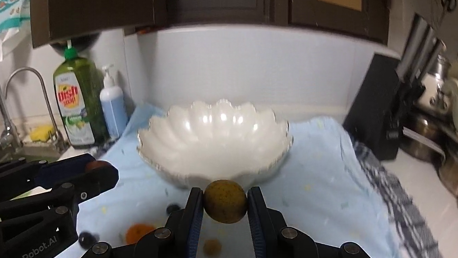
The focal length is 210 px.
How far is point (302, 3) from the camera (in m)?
0.451
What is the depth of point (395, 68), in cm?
30.0
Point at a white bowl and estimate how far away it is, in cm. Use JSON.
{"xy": [202, 143], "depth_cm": 45.5}
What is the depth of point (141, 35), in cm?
43.2
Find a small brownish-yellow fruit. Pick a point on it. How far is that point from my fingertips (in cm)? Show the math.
Where the fingertips would meet: at (227, 194), depth ≈ 12.9 cm
Small brownish-yellow fruit: at (225, 202), depth ≈ 11.2 cm
Ahead = object depth - fingertip depth = 11.2 - 12.9 = -1.7 cm
Right of the fingertips ≈ -0.1 cm
Down from the fingertips ≈ 0.0 cm
Straight-line distance = √(ahead² + right² + down²) = √((-1.7)² + (-0.1)² + 0.0²) = 1.7 cm
